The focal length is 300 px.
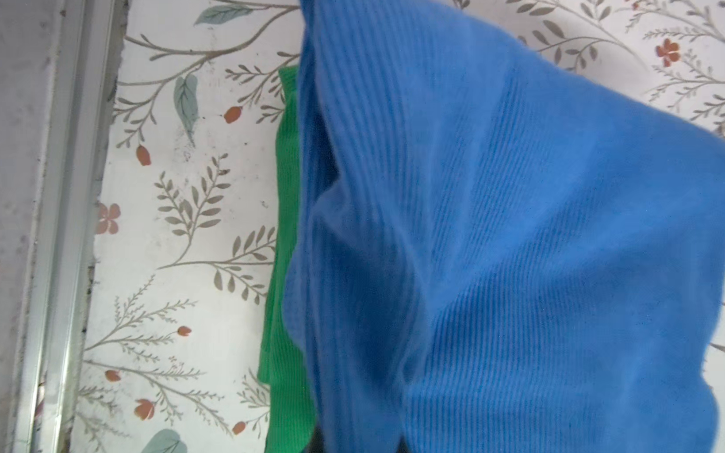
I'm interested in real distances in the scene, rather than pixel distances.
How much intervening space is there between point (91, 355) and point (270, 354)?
0.322 ft

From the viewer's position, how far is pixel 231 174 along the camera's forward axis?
160 millimetres

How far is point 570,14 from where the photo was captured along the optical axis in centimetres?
16.9

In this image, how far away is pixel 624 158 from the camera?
0.136 m

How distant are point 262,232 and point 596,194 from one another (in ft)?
0.527

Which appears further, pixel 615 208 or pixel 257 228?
pixel 257 228

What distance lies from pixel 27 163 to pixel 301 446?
228 millimetres

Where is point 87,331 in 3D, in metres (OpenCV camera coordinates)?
(-0.149, 0.053, 0.160)

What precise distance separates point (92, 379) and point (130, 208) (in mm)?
92

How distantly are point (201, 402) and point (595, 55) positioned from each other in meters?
0.293

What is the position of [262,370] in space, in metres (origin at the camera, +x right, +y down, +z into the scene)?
(-0.057, 0.077, 0.170)

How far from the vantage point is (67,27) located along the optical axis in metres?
0.160

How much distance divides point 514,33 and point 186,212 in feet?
0.668

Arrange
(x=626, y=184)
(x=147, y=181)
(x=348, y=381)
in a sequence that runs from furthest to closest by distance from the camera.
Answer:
(x=147, y=181)
(x=626, y=184)
(x=348, y=381)

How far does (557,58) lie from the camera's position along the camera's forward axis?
170mm

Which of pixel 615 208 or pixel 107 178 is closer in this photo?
pixel 615 208

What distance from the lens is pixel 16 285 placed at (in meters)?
0.190

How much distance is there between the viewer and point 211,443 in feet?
0.565

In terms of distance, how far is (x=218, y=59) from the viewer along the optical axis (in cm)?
15.4

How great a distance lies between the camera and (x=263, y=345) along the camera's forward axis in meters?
0.169

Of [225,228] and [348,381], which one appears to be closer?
[348,381]

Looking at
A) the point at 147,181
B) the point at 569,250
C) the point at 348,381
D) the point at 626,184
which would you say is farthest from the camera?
the point at 147,181

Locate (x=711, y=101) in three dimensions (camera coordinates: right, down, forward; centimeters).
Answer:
(21.0, -7.0, 18.0)
